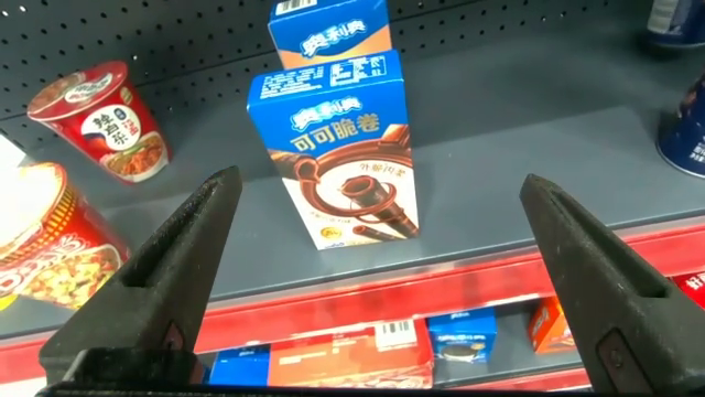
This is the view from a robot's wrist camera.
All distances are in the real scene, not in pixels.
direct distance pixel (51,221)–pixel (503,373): 25.4 inches
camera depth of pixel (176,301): 3.3 inches
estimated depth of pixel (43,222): 9.7 inches
